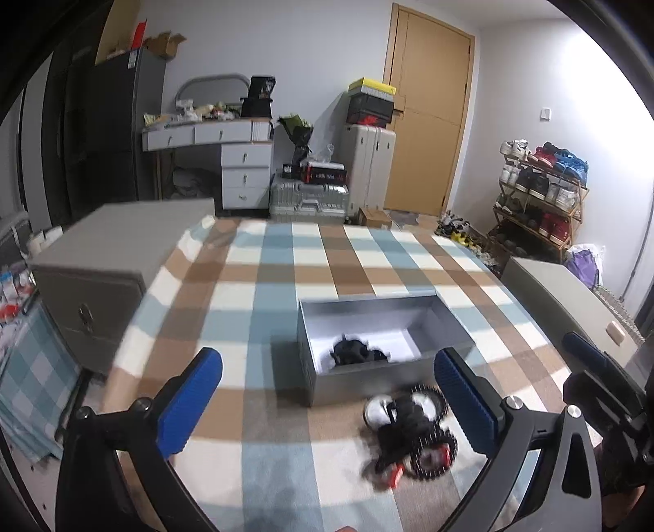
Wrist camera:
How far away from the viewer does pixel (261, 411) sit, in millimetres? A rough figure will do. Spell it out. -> Two hundred sixteen millimetres
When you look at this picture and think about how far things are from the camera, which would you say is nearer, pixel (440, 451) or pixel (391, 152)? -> Pixel (440, 451)
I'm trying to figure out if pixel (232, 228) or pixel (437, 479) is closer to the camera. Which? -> Pixel (437, 479)
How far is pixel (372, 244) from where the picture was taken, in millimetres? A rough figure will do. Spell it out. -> Five hundred sixty-seven millimetres
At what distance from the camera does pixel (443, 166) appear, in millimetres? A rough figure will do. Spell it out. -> Two thousand one hundred thirty-five millimetres
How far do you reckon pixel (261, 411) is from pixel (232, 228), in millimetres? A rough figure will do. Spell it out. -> Four hundred thirty-three millimetres
